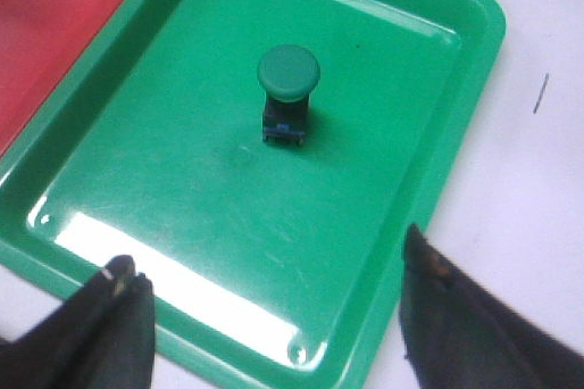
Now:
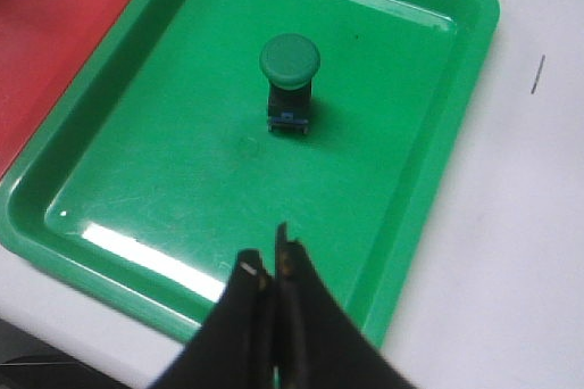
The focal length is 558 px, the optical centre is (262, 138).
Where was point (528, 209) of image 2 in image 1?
[526, 233]
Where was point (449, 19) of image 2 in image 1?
[453, 33]
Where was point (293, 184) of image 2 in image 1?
[286, 197]
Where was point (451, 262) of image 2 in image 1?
hidden
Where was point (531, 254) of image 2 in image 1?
[527, 280]
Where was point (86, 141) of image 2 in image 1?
[73, 143]
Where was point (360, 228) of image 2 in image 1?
[353, 246]
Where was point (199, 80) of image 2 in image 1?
[193, 84]
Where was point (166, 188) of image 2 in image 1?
[154, 196]
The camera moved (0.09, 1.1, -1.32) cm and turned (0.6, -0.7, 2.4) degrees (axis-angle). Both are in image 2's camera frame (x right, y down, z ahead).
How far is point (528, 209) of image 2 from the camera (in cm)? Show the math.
In image 1: (526, 233)
Lens distortion: small
Without the rotation = (526, 233) rotated by (-0.6, 0.7, -2.4) degrees = (539, 228)
Parallax in y = 228 − 209 = 19 px
Pixels from centre = 228 − 138 = 90 px
Depth = (focal length × move down − pixels from centre × move ahead) / parallax = (558 × 1.1 − 90 × (-1.32)) / 19 = (613.8 − (-118.8)) / 19 = 732.6 / 19 = 38.6 cm
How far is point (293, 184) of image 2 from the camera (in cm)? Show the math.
In image 1: (286, 197)
Lens distortion: small
Without the rotation = (286, 197) rotated by (-0.6, 0.7, -2.4) degrees = (295, 202)
Parallax in y = 202 − 184 = 18 px
Pixels from centre = 202 − 138 = 64 px
Depth = (focal length × move down − pixels from centre × move ahead) / parallax = (558 × 1.1 − 64 × (-1.32)) / 18 = (613.8 − (-84.48)) / 18 = 698.28 / 18 = 38.8 cm
